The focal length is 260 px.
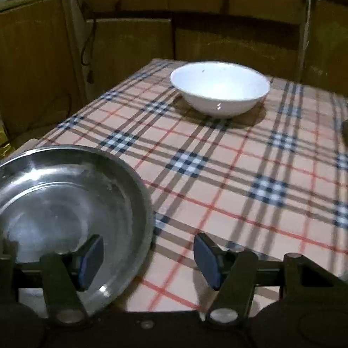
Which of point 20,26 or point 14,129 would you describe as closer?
point 20,26

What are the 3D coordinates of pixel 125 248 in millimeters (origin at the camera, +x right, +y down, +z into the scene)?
(-41, 64, 217)

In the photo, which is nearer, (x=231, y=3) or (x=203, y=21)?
(x=231, y=3)

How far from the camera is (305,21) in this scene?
0.517 metres

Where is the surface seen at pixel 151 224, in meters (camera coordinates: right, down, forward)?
(-0.019, 0.043, 0.222)

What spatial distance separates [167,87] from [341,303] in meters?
0.464

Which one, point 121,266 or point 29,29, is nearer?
point 121,266

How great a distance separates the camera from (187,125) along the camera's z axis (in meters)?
0.375

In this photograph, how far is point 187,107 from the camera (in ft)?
1.360

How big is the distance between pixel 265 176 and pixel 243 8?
1.645 feet

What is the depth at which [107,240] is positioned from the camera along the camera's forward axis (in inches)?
9.04

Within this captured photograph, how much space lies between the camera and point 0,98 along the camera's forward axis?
2.960 feet

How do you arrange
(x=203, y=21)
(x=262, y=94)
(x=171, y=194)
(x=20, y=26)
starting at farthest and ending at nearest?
(x=20, y=26)
(x=203, y=21)
(x=262, y=94)
(x=171, y=194)

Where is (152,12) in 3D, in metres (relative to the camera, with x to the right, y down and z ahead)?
(-0.055, -0.500, 0.702)

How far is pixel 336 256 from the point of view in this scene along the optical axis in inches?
8.28

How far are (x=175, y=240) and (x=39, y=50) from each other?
0.965 metres

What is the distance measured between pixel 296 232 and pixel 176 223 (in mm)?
121

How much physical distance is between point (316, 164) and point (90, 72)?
3.052ft

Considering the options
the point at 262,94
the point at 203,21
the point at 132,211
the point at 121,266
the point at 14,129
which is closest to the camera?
the point at 121,266

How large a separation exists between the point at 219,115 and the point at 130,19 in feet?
1.966

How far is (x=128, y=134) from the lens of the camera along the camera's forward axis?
36.1 cm

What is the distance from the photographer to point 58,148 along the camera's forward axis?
287mm

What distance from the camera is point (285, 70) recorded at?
24.86 inches
